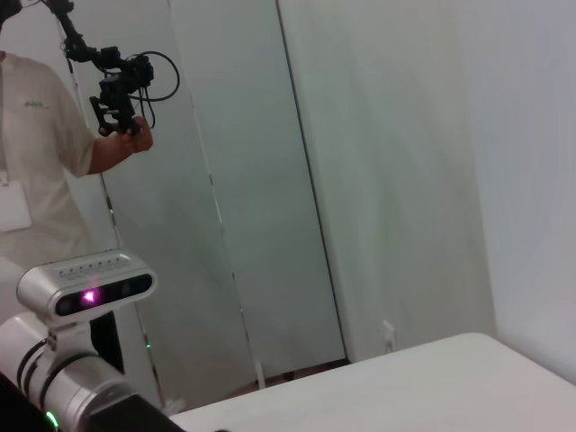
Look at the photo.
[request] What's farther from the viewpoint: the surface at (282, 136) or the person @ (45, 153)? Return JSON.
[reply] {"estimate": "surface at (282, 136)"}
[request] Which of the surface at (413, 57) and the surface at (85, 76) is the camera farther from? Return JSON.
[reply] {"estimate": "surface at (85, 76)"}
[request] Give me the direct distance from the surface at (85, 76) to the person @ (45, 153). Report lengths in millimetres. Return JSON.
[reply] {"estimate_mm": 722}
